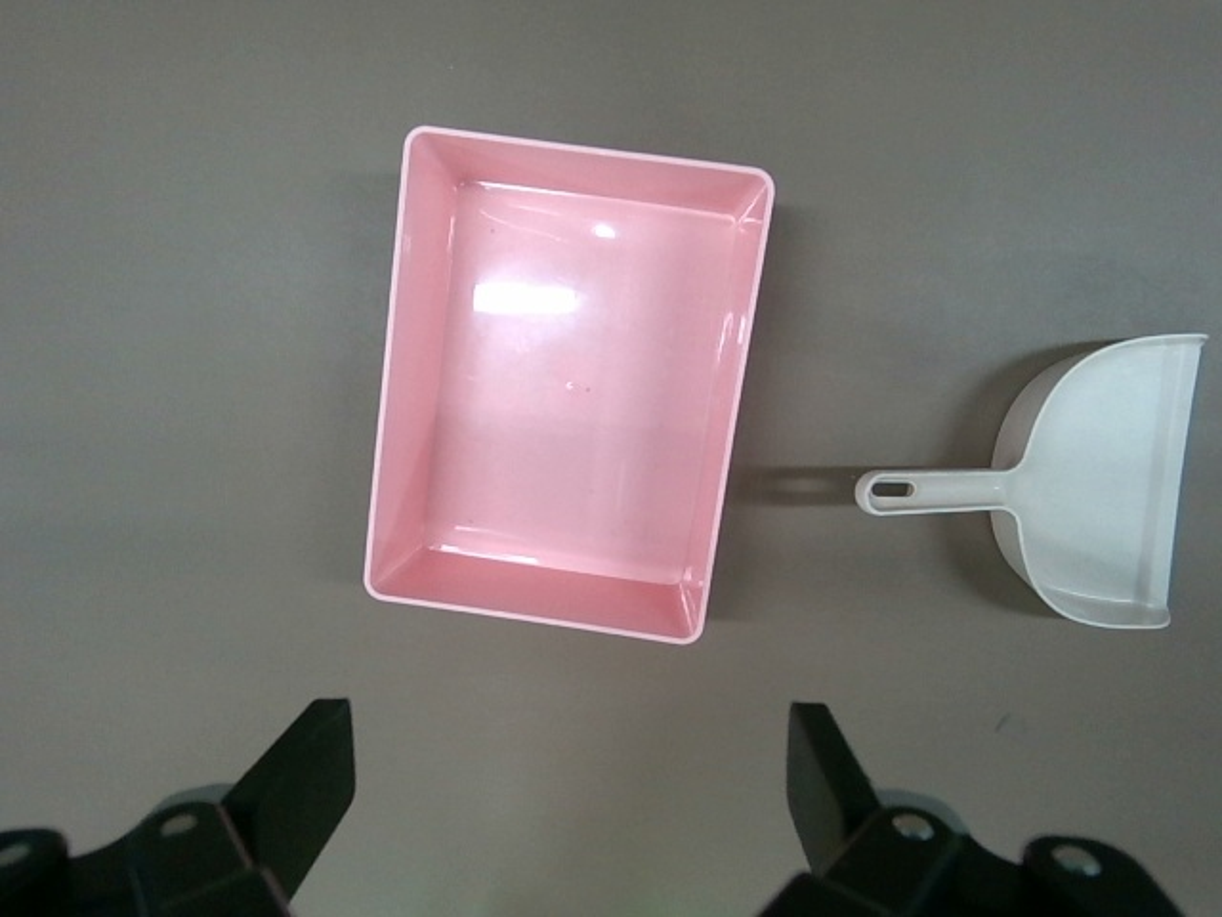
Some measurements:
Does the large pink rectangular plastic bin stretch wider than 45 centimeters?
no
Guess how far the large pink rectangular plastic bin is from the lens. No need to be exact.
about 59 centimeters
